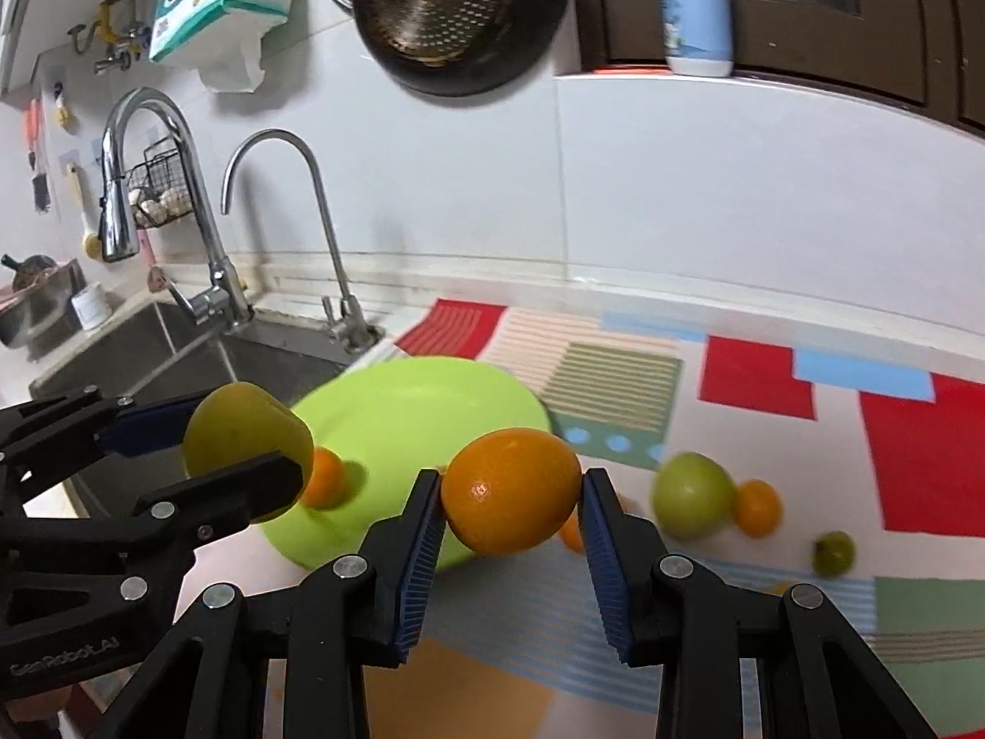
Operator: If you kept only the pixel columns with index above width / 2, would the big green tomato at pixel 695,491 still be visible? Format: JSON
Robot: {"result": "yes"}
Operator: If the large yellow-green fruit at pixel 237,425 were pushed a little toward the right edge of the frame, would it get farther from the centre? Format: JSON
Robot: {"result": "no"}
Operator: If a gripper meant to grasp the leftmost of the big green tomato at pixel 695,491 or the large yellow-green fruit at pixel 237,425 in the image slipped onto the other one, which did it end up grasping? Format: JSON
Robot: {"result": "the big green tomato"}
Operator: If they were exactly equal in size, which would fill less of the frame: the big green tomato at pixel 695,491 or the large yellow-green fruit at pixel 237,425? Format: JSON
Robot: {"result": "the big green tomato"}
